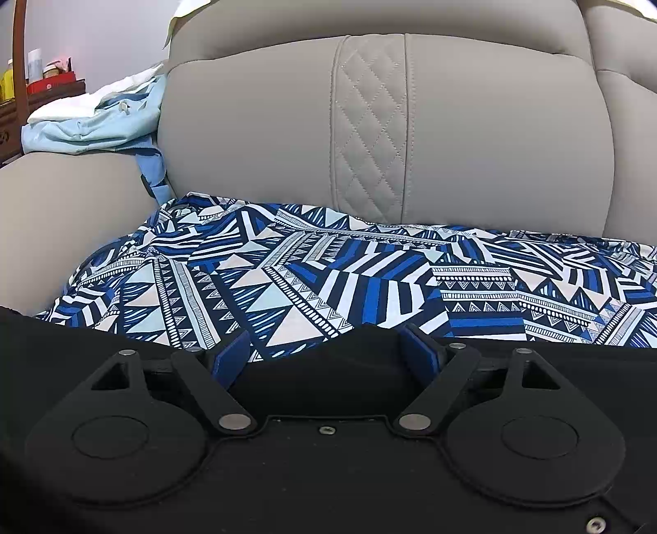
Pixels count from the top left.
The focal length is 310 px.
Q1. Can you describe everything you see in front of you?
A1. I see a grey-beige sofa with a geometric blue-and-white cloth spread across its seat. Light blue and white fabrics are piled at the left armrest, with a few small items on a surface behind it. My black gripper is at the bottom of the view.

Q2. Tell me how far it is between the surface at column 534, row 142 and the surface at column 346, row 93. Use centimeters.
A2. 22.2 cm

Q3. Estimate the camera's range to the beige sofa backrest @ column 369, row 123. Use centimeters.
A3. 30.8 cm

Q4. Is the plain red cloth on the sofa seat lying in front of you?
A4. The cloth on the seat in front of you isn't plain red; it is blue and white with a geometric pattern.

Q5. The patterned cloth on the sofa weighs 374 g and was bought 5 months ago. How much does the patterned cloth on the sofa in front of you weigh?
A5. The patterned cloth weighs 374 g.

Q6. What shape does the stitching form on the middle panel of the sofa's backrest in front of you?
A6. Diamonds

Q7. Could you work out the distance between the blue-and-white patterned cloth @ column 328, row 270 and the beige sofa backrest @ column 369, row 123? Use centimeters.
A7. 17.8 cm

